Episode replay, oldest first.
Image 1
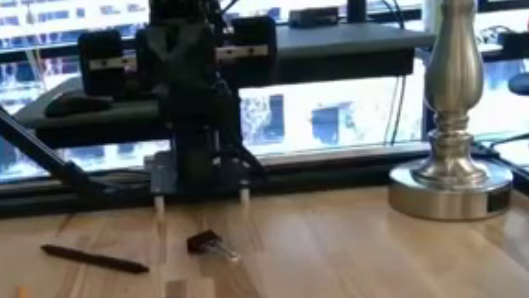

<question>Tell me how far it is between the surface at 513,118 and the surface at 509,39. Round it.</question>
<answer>53 inches</answer>
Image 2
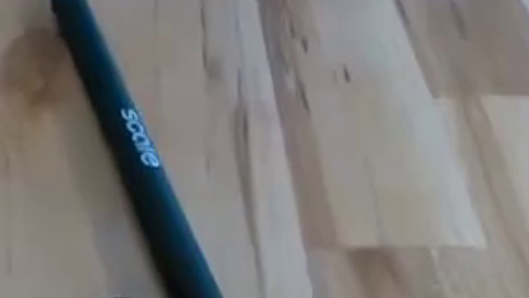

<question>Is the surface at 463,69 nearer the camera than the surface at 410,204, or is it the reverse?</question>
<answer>The surface at 410,204</answer>
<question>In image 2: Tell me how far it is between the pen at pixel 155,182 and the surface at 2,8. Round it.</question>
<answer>3 inches</answer>
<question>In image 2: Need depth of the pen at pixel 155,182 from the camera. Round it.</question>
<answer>5 inches</answer>
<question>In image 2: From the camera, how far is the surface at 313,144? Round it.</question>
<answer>6 inches</answer>
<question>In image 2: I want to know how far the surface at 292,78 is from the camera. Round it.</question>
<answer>7 inches</answer>
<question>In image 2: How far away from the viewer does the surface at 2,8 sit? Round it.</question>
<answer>7 inches</answer>
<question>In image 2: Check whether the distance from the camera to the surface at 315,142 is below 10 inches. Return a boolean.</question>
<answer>True</answer>
